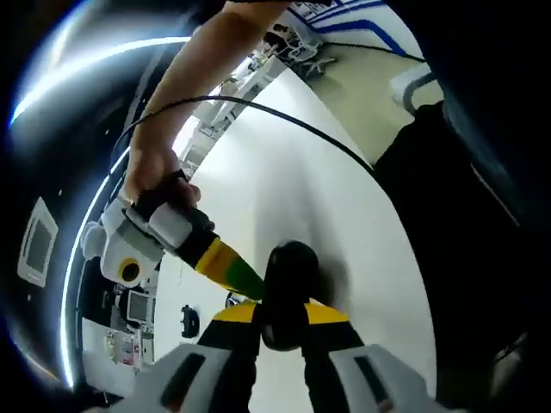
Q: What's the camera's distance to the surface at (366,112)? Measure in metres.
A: 1.173m.
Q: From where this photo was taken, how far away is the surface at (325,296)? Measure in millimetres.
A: 147mm.
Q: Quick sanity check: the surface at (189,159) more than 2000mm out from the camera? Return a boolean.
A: True
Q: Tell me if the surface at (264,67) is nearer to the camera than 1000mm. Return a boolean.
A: False
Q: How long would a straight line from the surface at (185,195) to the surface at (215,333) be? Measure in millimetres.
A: 148mm.
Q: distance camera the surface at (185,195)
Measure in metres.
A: 0.171m.
